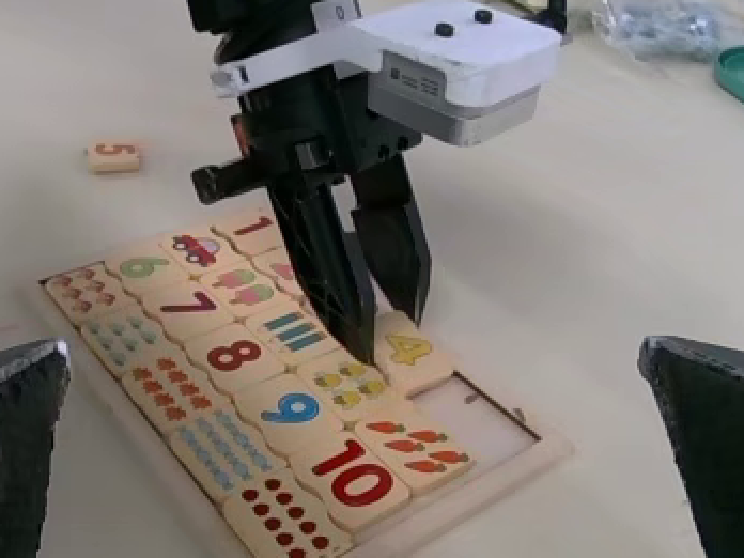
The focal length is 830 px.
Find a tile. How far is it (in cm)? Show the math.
Position in the image: (279, 520)
Opposite edges: (251, 553), (317, 499)
Apparent span = sqrt((317 - 251)^2 + (553 - 499)^2) = 85 px
Real span: about 2.8 cm
Depth = focal length * real span / apparent span = 830 * 2.8 / 85 = 27.3 cm
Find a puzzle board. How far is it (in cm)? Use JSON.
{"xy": [315, 467], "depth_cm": 27.7}
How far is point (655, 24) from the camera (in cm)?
60.6
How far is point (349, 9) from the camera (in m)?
0.284
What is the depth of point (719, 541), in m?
0.086
